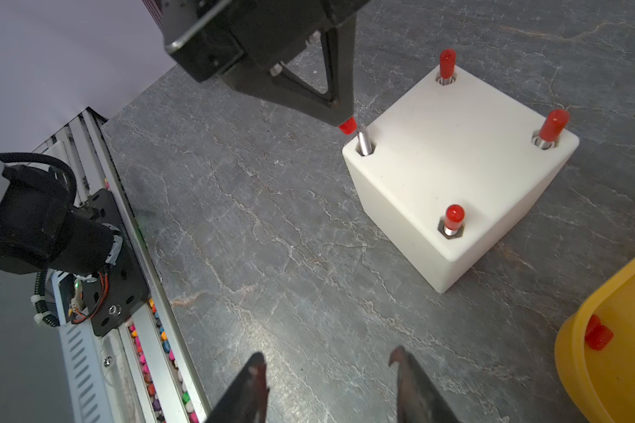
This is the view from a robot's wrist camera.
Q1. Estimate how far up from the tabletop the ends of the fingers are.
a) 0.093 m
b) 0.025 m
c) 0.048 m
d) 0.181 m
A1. d

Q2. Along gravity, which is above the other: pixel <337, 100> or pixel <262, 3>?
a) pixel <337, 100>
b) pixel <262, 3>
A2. b

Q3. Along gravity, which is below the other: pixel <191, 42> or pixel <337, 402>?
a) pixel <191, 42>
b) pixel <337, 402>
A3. b

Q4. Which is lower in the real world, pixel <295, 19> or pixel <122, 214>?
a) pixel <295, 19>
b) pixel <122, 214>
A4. b

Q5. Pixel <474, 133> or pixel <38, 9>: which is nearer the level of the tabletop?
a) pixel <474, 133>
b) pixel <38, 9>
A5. a

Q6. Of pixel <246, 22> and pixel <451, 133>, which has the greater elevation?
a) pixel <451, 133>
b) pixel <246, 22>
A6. b

